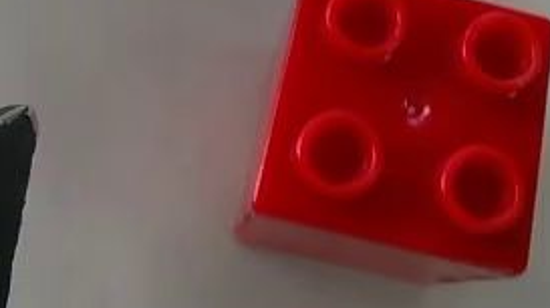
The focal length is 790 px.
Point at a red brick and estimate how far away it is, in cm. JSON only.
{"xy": [401, 123], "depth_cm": 9.4}
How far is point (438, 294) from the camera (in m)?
0.111
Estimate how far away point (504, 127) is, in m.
0.095
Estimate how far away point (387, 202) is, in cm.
9.1
